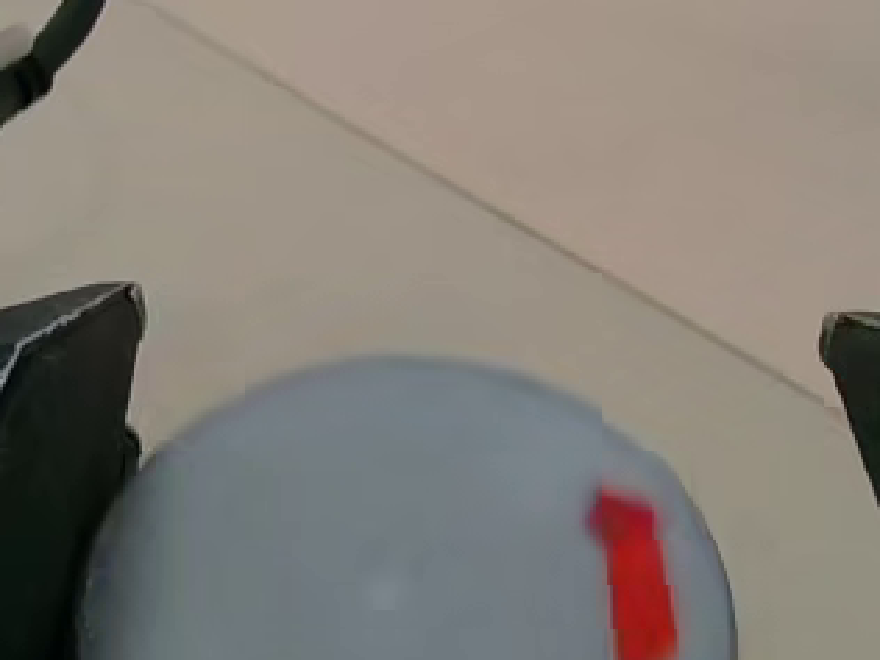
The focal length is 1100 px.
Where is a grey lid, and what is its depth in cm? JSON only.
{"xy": [352, 577], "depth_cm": 7.1}
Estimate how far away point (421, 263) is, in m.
0.34
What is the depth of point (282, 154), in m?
0.39
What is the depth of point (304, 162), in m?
0.39
